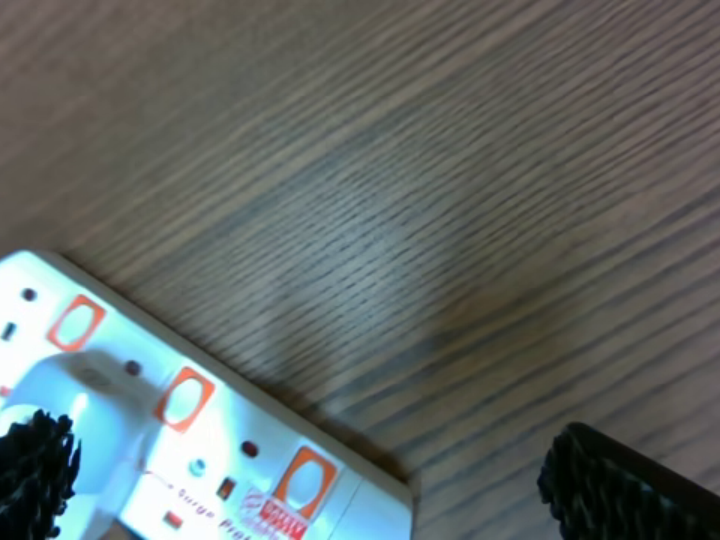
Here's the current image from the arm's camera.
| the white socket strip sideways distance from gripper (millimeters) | left 26 |
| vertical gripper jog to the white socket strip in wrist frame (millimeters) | down 72 |
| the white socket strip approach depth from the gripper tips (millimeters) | 57 |
